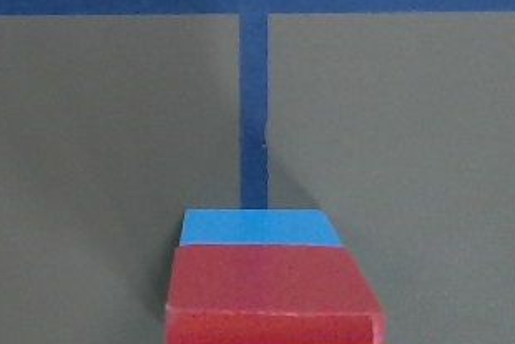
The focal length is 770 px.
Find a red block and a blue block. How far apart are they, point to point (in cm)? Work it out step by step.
Red block: at (241, 298), depth ≈ 18.5 cm
Blue block: at (208, 226), depth ≈ 24.6 cm
Offset across the image ≈ 1.1 cm
Depth offset = 24.6 − 18.5 = 6.1 cm
Distance = √(offset across the image² + depth offset²) = √(1.1² + 6.1²) = 6.2 cm
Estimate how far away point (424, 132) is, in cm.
26.9
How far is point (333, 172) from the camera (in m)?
0.270
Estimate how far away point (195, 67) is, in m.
0.266
